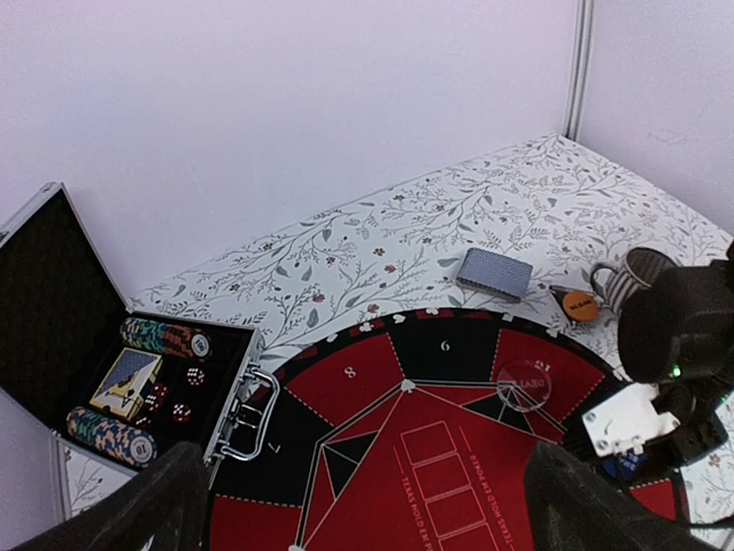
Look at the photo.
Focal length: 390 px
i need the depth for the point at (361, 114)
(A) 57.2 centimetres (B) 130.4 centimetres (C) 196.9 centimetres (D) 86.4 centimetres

(A) 57.2 centimetres

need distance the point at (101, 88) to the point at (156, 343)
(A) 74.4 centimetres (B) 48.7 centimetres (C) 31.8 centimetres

(C) 31.8 centimetres

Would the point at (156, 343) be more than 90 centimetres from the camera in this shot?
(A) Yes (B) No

(B) No

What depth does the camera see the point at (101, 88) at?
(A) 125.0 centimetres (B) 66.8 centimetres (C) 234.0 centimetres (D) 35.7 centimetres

(D) 35.7 centimetres

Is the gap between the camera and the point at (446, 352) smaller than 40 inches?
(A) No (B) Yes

(B) Yes

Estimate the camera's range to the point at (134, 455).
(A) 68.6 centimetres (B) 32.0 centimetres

(B) 32.0 centimetres

